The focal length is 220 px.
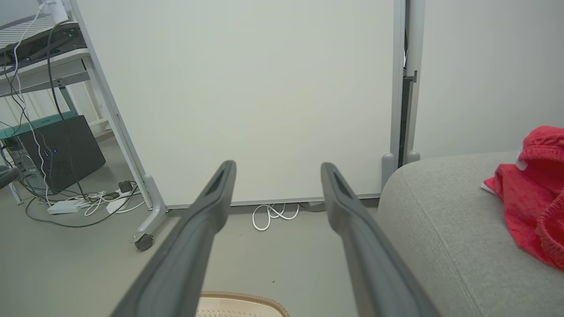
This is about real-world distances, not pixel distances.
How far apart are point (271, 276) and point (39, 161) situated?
5.841 feet

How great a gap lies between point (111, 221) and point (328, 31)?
50.94 inches

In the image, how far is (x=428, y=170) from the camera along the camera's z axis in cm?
42.2

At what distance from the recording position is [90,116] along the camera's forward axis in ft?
8.680

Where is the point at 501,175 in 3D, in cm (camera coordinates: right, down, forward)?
(29.8, 2.6, 27.7)

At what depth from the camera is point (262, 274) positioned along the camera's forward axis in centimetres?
66.4

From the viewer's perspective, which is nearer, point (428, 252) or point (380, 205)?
point (428, 252)

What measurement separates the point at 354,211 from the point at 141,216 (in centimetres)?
125.6

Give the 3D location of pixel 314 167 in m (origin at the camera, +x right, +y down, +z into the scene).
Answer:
(0.126, 0.042, 0.796)

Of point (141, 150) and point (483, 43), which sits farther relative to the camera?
point (141, 150)

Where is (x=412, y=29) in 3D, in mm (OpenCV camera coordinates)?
(363, -351, 578)

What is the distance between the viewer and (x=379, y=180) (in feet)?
2.589

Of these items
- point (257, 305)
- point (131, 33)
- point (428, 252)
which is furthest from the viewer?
point (131, 33)

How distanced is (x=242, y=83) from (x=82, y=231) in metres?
1.090

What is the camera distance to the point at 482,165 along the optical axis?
38.3cm

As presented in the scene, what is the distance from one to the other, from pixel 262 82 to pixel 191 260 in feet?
2.238

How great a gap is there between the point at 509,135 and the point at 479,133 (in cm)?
10.0

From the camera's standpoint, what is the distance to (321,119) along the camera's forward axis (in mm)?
717

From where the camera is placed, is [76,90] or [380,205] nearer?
[380,205]

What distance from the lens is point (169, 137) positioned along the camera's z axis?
81.8 centimetres

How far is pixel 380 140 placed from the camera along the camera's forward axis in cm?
72.3

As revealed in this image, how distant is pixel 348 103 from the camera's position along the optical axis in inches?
26.98

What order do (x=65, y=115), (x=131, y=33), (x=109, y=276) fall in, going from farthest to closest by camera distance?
(x=65, y=115) > (x=109, y=276) > (x=131, y=33)
